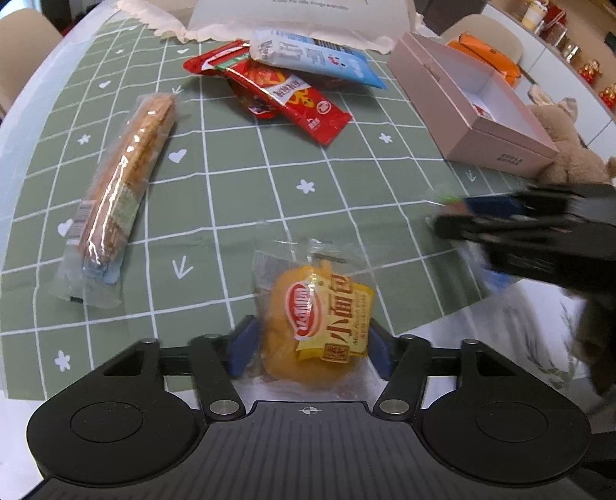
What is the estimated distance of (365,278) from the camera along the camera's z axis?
19.2 centimetres

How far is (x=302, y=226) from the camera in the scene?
200mm

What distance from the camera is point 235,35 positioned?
306 millimetres

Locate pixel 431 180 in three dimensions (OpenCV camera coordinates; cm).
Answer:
(11.7, -7.0, 25.4)

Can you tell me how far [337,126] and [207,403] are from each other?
249 mm

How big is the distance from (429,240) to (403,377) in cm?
17.2

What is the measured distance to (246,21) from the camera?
0.306 meters

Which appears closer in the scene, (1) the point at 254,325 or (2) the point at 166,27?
(1) the point at 254,325

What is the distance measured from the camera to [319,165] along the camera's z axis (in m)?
0.228

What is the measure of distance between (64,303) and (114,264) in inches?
1.99

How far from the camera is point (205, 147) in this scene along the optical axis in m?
0.212

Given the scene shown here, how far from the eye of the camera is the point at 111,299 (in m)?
0.148

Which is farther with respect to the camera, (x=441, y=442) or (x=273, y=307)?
(x=273, y=307)

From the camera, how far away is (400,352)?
0.312 feet

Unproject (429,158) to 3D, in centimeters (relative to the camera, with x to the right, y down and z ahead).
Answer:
(12.4, -9.9, 26.9)

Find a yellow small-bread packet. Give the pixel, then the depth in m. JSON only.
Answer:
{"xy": [315, 318], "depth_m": 0.123}

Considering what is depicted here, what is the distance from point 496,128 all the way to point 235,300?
0.290 metres

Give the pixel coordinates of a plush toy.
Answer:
(565, 154)

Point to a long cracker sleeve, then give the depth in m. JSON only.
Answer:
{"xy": [115, 199], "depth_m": 0.146}

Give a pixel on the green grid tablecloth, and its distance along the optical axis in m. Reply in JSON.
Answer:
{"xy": [238, 199], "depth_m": 0.198}

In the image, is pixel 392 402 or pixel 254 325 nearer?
pixel 392 402
